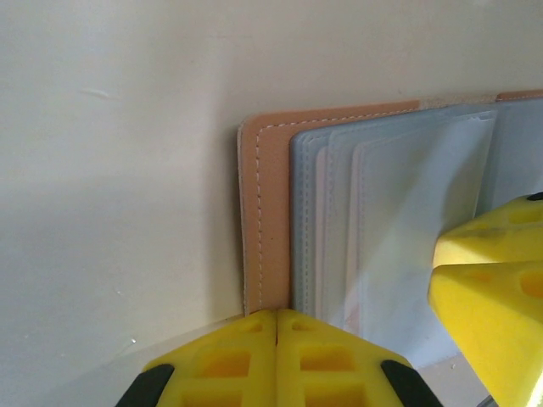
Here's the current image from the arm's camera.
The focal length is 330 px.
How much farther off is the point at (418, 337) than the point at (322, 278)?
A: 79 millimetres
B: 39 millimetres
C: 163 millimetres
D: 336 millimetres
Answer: B
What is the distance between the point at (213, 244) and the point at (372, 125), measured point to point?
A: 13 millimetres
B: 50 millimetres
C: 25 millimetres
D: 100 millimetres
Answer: B
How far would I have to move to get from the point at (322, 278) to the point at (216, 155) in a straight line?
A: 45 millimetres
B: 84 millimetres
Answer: A
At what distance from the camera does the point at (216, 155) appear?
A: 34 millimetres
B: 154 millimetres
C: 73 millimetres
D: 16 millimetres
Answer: C
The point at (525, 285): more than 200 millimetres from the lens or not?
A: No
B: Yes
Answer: A
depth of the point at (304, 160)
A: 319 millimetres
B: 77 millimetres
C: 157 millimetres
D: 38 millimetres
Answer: B
